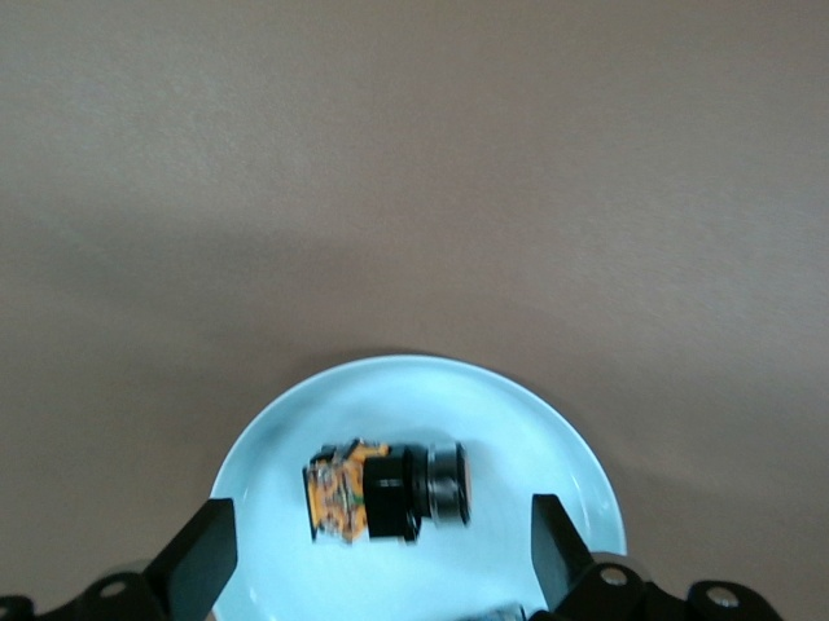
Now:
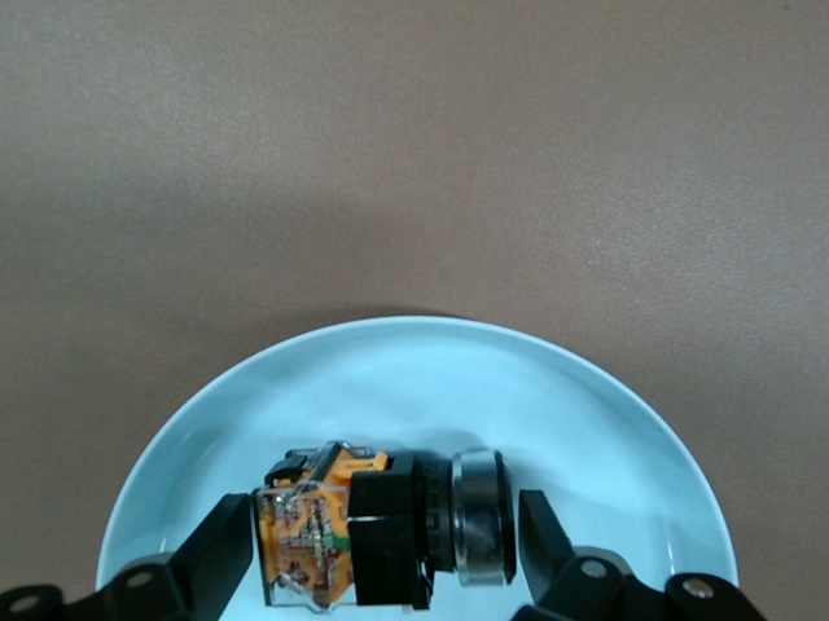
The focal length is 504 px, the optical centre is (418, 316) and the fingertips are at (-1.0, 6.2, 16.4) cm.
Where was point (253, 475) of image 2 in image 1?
[301, 461]
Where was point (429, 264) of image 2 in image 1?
[411, 310]
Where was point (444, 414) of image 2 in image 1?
[425, 418]
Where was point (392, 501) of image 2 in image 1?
[391, 475]
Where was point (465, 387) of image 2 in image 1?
[438, 399]
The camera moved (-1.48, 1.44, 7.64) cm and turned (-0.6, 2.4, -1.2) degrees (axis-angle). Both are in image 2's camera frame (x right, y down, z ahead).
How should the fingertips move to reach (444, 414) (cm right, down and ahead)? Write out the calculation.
Match in image 1: (425, 418)
Lens distortion: small
With the camera's turn undone = (425, 418) rotated by (0.6, -2.4, 1.2) degrees = (402, 412)
Parallax in x = 402 - 444 = -42 px
Pixels from centre = 402 - 418 = -16 px
Depth = (focal length * move right - pixels from centre * move ahead) / parallax = (504 * (-1.48) - (-16) * 7.64) / (-42) = (-745.92 - (-122.24)) / (-42) = -623.68 / (-42) = 14.8 cm
Right of the camera = (x - centre x) * depth / focal length = (444 - 418) * 14.8 / 504 = 0.8 cm
Down from the camera = (y - centre y) * depth / focal length = (414 - 316) * 14.8 / 504 = 2.9 cm
Offset = (right, down, depth) - fingertips = (0.8, 2.9, 14.8) - (-1.0, 6.2, 16.4) = (1.8, -3.3, -1.6) cm
Between the fingers? no
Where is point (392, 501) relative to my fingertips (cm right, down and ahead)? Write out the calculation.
Match in image 1: (391, 475)
Lens distortion: small
With the camera's turn undone = (391, 475) rotated by (0.6, -2.4, 1.2) degrees = (367, 469)
Parallax in y = 469 - 501 = -32 px
Pixels from centre = 469 - 316 = 153 px
Depth = (focal length * move down - pixels from centre * move ahead) / parallax = (504 * 1.44 - 153 * 7.64) / (-32) = (725.76 - 1168.92) / (-32) = -443.16 / (-32) = 13.8 cm
Right of the camera = (x - centre x) * depth / focal length = (392 - 418) * 13.8 / 504 = -0.7 cm
Down from the camera = (y - centre y) * depth / focal length = (501 - 316) * 13.8 / 504 = 5.1 cm
Offset = (right, down, depth) - fingertips = (-0.7, 5.1, 13.8) - (-1.0, 6.2, 16.4) = (0.3, -1.1, -2.6) cm
Between the fingers? maybe
